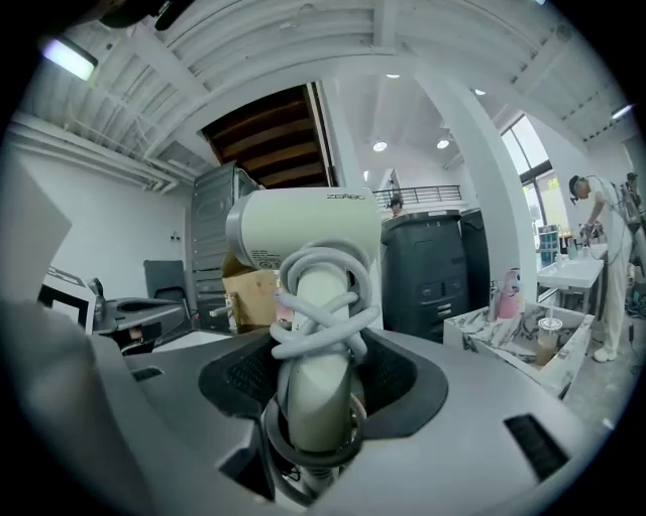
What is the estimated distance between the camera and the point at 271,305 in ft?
2.038

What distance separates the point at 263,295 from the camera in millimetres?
622

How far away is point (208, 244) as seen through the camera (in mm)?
1000

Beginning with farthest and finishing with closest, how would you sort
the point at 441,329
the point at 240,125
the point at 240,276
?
1. the point at 240,125
2. the point at 441,329
3. the point at 240,276

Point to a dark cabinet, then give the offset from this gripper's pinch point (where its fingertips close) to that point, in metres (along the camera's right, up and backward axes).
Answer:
[428,266], offset (0.632, -0.012, -0.688)

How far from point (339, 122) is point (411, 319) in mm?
1353

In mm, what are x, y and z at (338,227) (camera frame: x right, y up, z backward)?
(10, 18, -97)

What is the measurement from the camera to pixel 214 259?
98.7 cm

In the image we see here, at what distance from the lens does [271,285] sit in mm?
606

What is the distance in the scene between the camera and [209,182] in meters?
1.017

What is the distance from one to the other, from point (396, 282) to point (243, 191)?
1.309m

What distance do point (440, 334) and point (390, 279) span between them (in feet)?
1.583

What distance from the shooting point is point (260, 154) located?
5.280 feet

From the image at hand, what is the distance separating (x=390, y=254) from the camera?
3.061 feet

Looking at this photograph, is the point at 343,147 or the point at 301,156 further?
the point at 301,156

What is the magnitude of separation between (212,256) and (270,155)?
4.583 feet

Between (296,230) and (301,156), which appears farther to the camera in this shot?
(301,156)

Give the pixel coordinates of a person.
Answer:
(598, 216)

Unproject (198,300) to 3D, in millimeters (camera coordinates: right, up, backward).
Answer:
(-1007, -367, -1005)
